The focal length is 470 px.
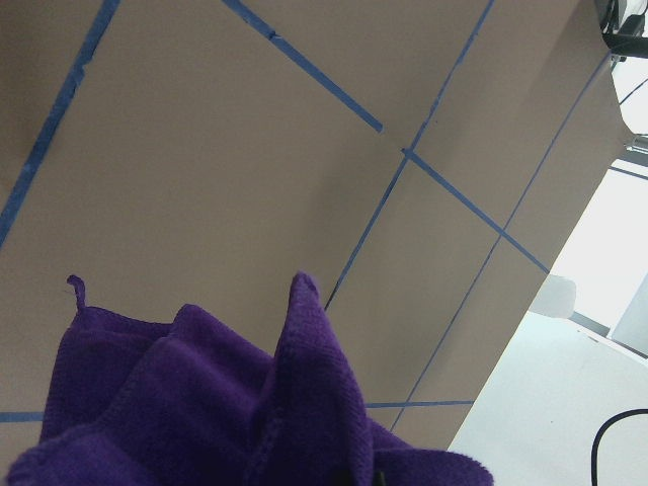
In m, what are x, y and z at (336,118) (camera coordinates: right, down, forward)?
(0.013, -0.139, 0.515)

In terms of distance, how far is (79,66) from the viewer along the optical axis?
0.330m

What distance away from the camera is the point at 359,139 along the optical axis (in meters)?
0.553

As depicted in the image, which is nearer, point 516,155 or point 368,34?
point 368,34

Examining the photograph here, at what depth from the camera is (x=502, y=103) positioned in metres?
0.736

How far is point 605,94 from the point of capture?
1.006m

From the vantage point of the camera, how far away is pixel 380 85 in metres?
0.538

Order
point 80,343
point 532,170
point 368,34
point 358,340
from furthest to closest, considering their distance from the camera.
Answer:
1. point 532,170
2. point 358,340
3. point 368,34
4. point 80,343

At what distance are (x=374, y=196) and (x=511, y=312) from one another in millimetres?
744

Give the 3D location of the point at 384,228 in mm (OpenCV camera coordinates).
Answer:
(84, -25, 661)

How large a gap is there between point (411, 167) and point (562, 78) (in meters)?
0.411

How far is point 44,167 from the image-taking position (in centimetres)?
34.2

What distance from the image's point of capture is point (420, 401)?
3.358 feet

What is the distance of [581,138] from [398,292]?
0.590 meters

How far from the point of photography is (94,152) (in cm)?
36.1

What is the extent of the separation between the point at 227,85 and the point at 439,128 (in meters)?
0.343

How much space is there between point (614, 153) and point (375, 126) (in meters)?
0.945

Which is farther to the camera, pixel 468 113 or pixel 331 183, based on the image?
pixel 468 113

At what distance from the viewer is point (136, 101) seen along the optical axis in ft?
1.199

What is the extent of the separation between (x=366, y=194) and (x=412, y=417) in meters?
0.629

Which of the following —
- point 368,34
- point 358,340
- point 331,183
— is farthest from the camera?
point 358,340

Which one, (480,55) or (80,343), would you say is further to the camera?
(480,55)

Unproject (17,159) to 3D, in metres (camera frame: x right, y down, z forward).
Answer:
(-0.215, -0.060, 0.328)
